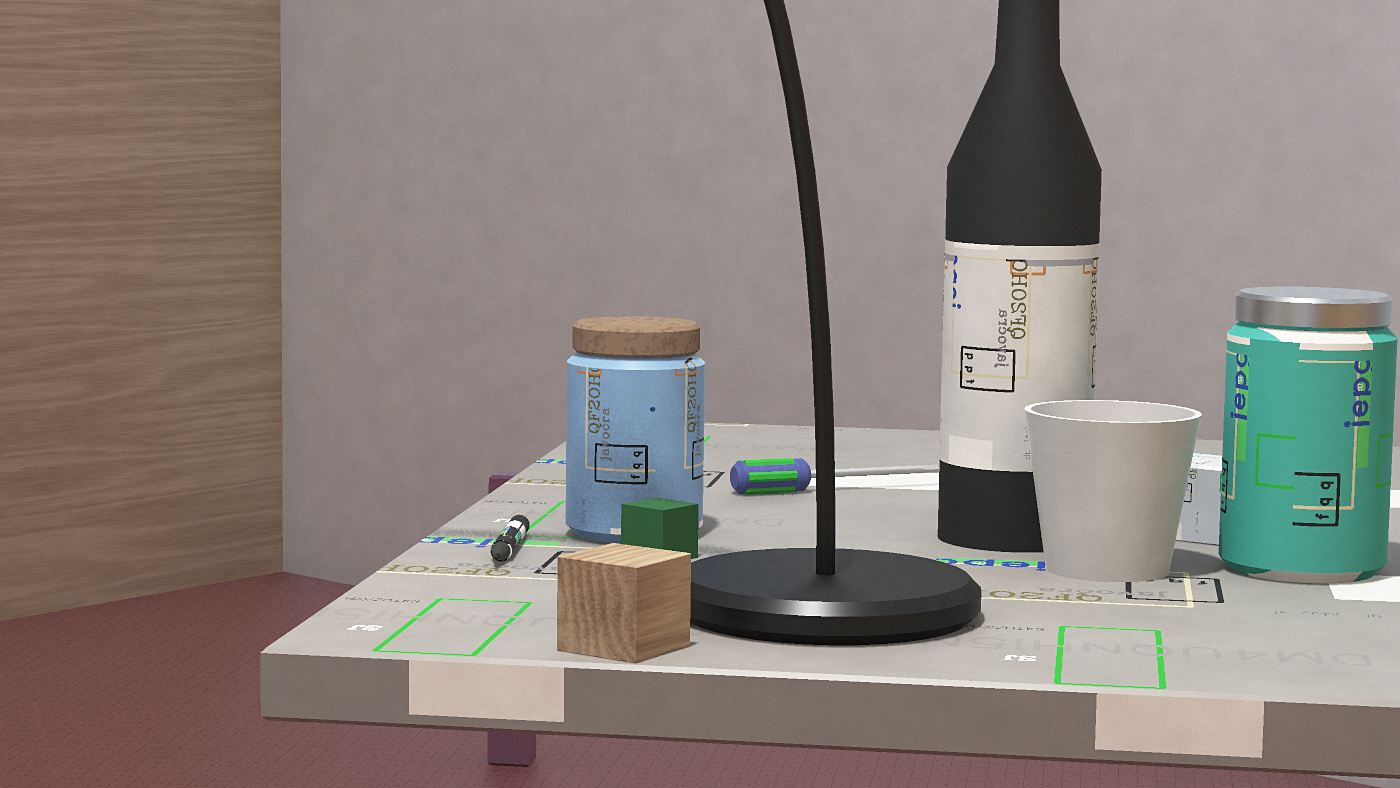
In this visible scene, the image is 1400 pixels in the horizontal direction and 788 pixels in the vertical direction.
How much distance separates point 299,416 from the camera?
16.353 ft

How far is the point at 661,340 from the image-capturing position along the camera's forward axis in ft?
4.321

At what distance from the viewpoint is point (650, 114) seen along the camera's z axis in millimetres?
4375

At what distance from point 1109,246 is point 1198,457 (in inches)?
98.08

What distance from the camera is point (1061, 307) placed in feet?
4.308

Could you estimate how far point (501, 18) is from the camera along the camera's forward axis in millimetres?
4570

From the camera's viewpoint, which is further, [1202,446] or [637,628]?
[1202,446]

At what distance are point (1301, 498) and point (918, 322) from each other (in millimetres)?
2826

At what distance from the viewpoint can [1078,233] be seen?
4.310ft

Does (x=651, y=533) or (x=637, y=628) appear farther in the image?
(x=651, y=533)

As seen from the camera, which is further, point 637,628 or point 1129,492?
point 1129,492

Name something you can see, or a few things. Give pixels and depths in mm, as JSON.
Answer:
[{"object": "jar", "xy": [632, 419], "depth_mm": 1316}]

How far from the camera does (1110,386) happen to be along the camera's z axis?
3862 millimetres

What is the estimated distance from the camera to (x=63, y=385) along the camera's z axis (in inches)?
182.26

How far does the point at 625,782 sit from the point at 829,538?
2.498 metres

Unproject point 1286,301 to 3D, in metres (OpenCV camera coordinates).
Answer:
(0.269, -0.042, 1.243)

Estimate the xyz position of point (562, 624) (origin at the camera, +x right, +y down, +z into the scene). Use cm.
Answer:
(-5.5, 9.2, 108.7)
